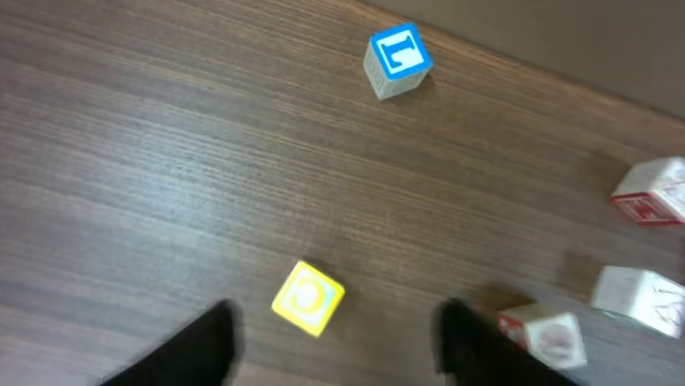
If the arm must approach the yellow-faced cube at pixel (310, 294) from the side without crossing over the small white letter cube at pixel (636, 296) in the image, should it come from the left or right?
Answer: left
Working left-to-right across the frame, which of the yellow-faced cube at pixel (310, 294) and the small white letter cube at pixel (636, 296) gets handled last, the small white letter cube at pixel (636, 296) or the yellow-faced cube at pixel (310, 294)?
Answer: the small white letter cube
